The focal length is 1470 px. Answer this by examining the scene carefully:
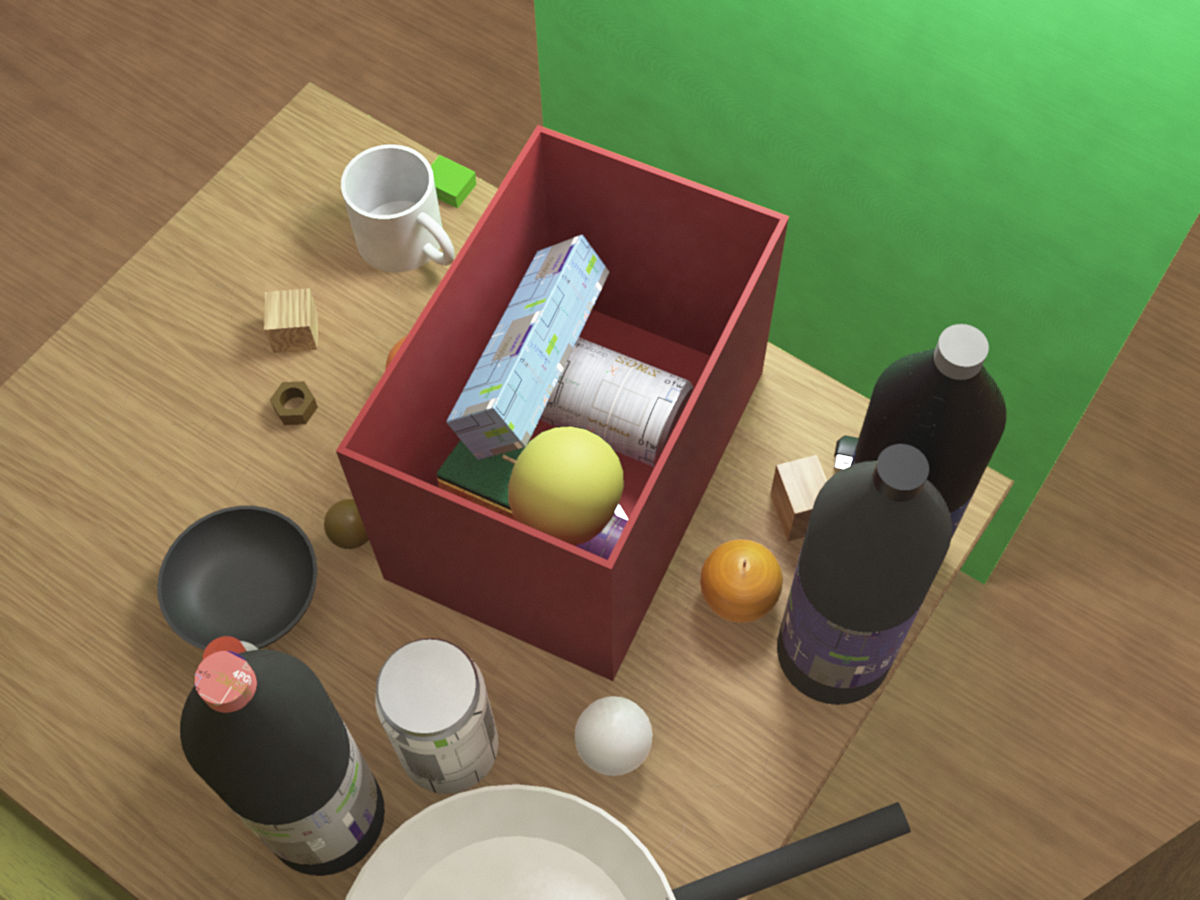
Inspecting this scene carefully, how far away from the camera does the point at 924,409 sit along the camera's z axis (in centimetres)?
92.1

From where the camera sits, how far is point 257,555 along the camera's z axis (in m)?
1.166

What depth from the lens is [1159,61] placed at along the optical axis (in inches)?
49.11

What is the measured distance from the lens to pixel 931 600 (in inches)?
45.10

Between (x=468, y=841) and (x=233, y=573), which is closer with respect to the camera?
(x=468, y=841)

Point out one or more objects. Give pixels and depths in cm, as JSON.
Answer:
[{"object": "mug", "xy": [391, 193], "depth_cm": 131.4}, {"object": "bottle", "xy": [282, 759], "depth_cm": 84.2}]

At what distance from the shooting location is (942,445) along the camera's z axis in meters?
0.929

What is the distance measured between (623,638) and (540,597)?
0.289 feet

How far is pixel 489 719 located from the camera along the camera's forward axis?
3.350 feet

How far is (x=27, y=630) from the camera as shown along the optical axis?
1.144m

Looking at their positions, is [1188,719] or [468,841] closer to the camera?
[468,841]

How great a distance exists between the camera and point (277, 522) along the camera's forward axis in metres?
1.158

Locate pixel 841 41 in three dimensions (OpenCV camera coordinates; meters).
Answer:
(0.240, -0.407, 1.460)

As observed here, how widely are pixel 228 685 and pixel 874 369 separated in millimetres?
1242

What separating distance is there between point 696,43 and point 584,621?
0.807 metres

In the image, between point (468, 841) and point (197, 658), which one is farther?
point (197, 658)

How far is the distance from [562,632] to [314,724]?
25.9 cm

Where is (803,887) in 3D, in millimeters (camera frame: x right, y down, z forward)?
(271, 583, 1954)
